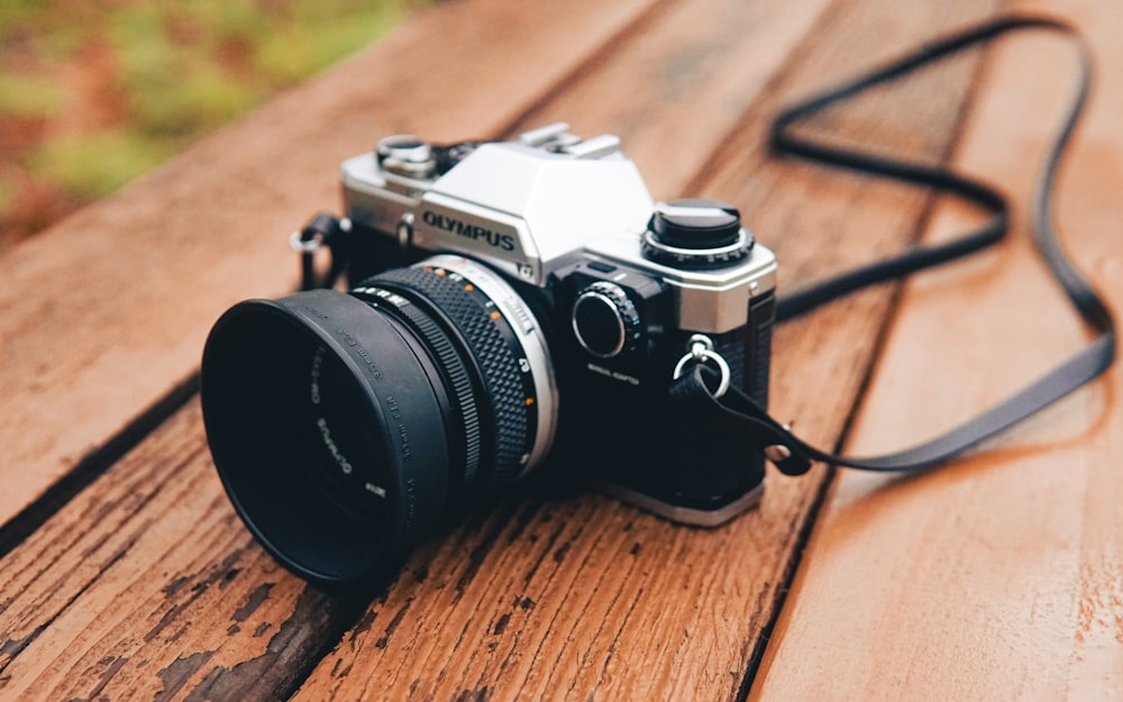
<question>Can I get the width of the shutter speed dial (cm)?</question>
<answer>2.0</answer>
<question>Roughly how long would you say the dial knob near (696, 234) is (cm)?</question>
<answer>2.8</answer>
<question>The camera near (489, 353), length end to end (cm)?</question>
<answer>15.9</answer>
